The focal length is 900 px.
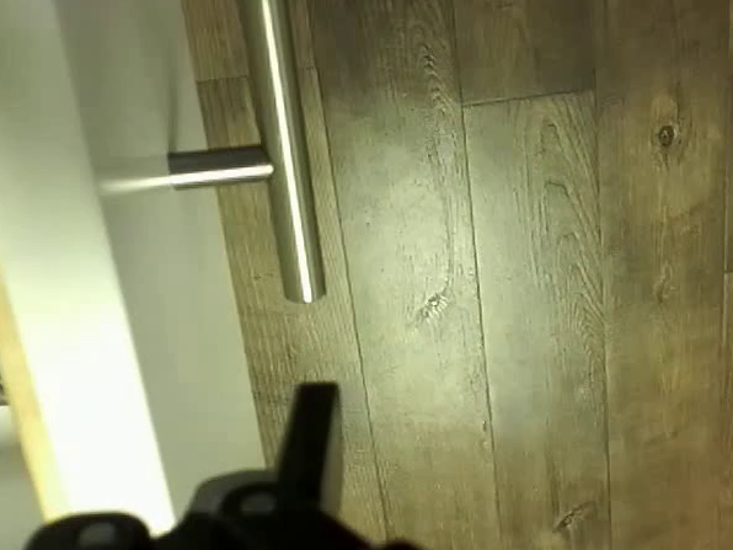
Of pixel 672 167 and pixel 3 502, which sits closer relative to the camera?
pixel 3 502

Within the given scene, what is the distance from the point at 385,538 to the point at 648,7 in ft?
2.338

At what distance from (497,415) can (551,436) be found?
0.078 metres

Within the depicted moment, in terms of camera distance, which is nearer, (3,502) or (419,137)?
(3,502)

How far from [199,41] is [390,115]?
21.2cm

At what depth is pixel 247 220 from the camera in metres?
1.024

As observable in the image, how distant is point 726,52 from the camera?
98.9cm

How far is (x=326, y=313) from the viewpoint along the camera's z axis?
106.2 cm

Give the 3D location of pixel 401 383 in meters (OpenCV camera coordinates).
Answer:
(0.044, 0.133, 1.093)

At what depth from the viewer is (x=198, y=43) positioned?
0.966 metres

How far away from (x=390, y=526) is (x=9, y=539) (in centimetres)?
93.5

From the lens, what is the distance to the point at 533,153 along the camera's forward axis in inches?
39.99

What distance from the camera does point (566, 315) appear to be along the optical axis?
3.534 ft

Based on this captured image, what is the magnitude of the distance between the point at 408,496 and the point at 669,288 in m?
0.418

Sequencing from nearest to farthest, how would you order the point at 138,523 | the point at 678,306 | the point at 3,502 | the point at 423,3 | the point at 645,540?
1. the point at 138,523
2. the point at 3,502
3. the point at 423,3
4. the point at 678,306
5. the point at 645,540

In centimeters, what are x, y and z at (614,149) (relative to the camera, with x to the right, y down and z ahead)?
(28.1, -14.2, 101.9)

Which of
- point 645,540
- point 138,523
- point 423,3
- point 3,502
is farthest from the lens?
point 645,540

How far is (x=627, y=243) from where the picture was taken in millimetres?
1054

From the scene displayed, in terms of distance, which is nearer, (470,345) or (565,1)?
(565,1)

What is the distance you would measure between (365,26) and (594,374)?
49.6 cm

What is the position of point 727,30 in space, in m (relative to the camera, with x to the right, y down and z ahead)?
(0.394, -0.266, 0.982)

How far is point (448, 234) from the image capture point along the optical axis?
3.414 ft

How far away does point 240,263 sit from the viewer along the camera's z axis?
1037 mm
